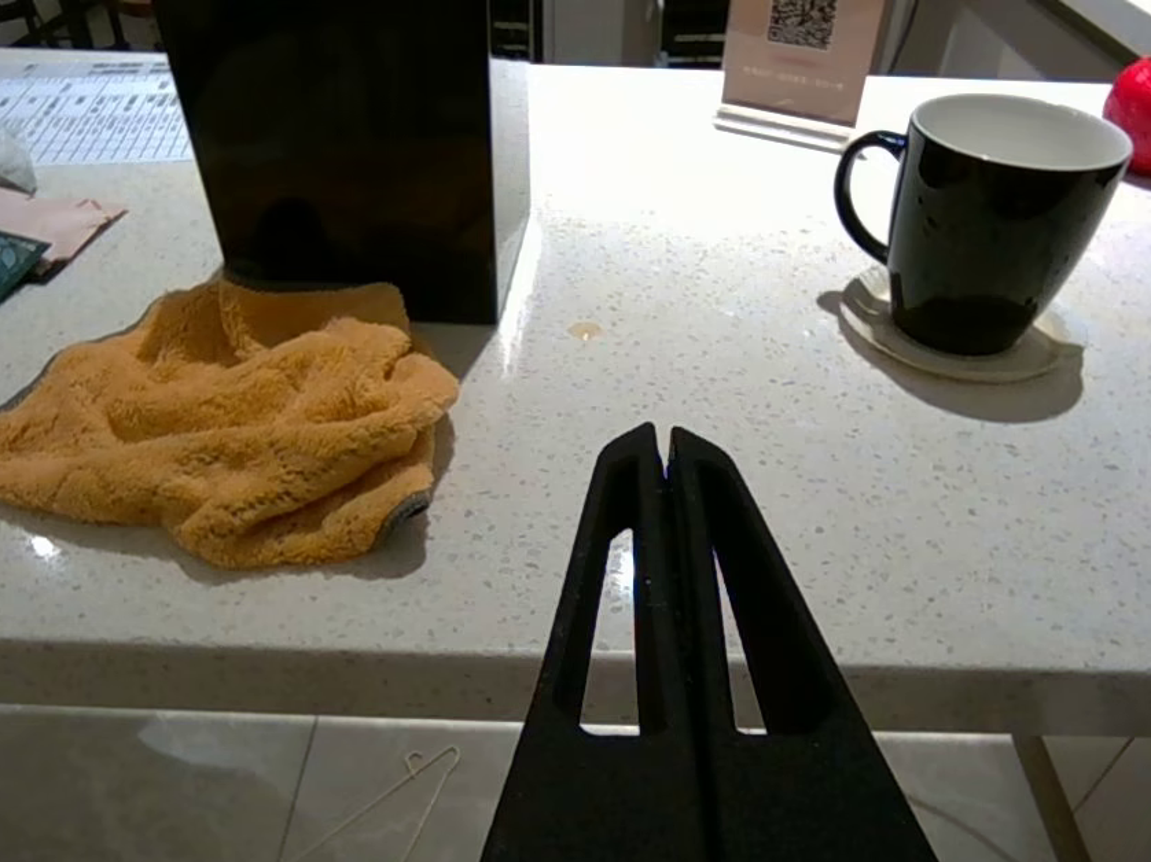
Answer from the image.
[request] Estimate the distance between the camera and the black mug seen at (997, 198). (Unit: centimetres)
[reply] About 37.5 cm.
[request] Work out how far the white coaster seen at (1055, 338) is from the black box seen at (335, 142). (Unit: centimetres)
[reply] About 35.6 cm.
